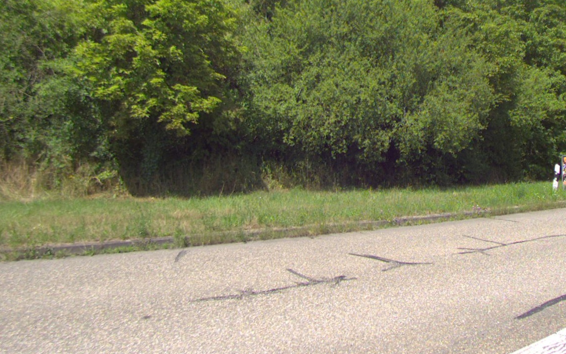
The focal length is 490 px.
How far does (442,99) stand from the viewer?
13.6 m

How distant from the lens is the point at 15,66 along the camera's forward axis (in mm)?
14349

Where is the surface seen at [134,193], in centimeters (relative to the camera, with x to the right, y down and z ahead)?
(-388, 41, 1358)

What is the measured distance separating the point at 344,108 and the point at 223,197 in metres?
4.20

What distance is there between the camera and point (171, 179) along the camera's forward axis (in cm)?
1421

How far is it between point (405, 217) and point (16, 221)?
6652mm

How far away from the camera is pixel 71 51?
12271 mm

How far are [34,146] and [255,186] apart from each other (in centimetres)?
587

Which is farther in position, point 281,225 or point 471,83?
point 471,83

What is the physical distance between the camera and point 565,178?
1458 centimetres

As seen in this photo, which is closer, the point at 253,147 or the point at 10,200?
the point at 10,200

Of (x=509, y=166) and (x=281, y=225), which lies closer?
(x=281, y=225)

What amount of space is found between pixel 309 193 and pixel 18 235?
6969 millimetres

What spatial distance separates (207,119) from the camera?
14631 mm

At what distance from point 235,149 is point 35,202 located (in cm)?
645

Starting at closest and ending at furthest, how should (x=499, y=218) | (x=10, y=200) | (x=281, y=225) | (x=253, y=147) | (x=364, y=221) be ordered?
(x=281, y=225)
(x=364, y=221)
(x=499, y=218)
(x=10, y=200)
(x=253, y=147)

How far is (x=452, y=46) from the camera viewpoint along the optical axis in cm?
1539

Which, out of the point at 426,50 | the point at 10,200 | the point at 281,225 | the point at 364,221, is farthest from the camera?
the point at 426,50

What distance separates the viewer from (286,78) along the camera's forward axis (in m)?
15.2

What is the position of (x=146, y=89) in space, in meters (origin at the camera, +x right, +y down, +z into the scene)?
(-3.19, -2.02, 12.02)

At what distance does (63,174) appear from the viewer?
13410 millimetres

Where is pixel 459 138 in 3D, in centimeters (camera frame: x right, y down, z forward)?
(538, -110, 1455)

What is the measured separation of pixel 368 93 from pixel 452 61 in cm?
363
